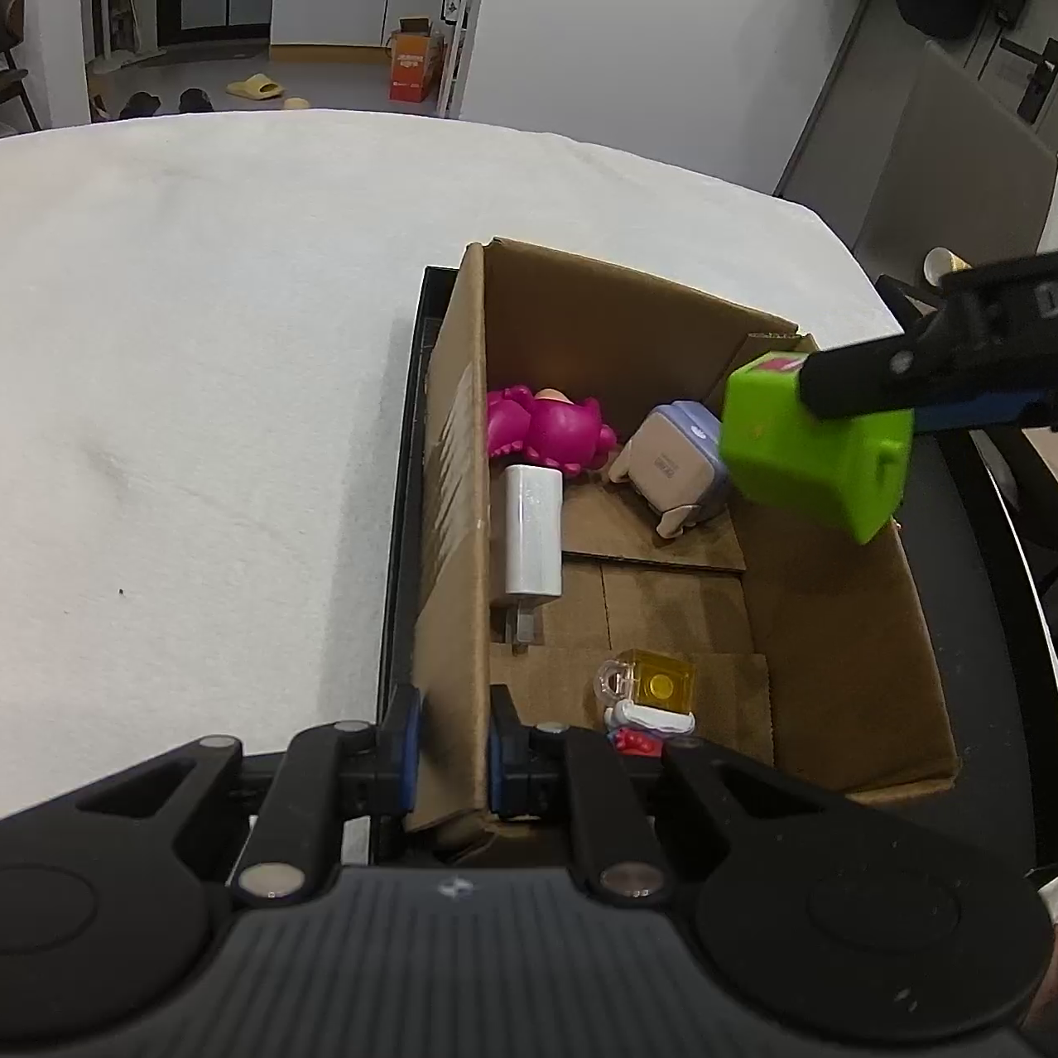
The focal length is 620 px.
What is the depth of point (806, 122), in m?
1.153
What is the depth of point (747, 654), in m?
0.241
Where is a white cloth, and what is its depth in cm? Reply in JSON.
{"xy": [88, 364], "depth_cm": 29.2}
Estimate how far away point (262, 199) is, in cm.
41.2
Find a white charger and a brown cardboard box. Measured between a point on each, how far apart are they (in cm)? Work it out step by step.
White charger: at (526, 495), depth ≈ 21.8 cm
Brown cardboard box: at (801, 629), depth ≈ 22.2 cm
Difference across the image ≈ 12.7 cm
Depth difference = 22.2 - 21.8 = 0.4 cm
Distance = sqrt(difference across the image^2 + depth difference^2) = sqrt(12.7^2 + 0.4^2) = 12.7 cm
